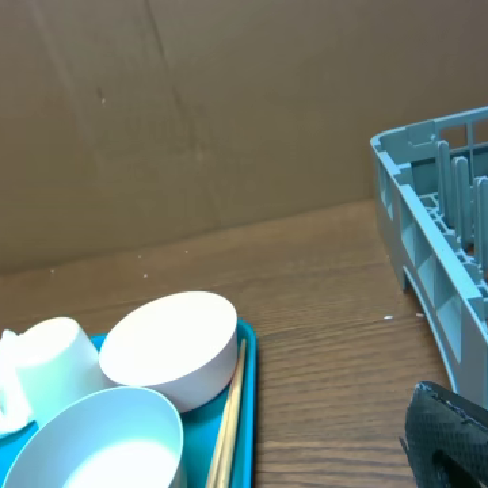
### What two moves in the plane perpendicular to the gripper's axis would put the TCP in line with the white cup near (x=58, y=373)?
104 millimetres to the left and 155 millimetres down.

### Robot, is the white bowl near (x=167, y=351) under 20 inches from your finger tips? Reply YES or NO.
YES.

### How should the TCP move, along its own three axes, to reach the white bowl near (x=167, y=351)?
24 millimetres to the left, 154 millimetres down and 212 millimetres forward.

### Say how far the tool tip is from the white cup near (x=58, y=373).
264 millimetres.

